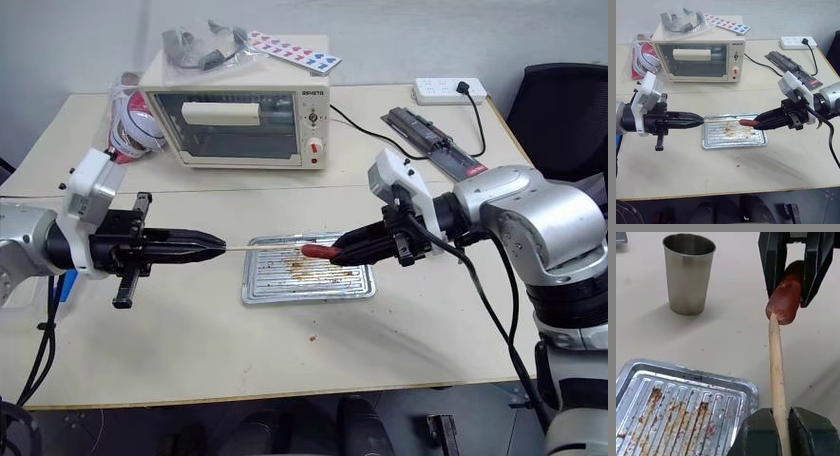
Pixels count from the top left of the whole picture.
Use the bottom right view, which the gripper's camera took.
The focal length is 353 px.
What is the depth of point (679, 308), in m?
0.456
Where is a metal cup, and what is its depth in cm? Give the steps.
Location: (689, 272)
Opposite edges: (689, 234), (689, 314)
Size in the image = 314 - 234 = 80 px
Real size ≈ 9.8 cm
Distance from the camera = focal length × real size / size in the image = 353 × 9.8 / 80 = 43.2 cm
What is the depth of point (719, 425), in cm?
34.1
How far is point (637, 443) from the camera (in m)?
0.310
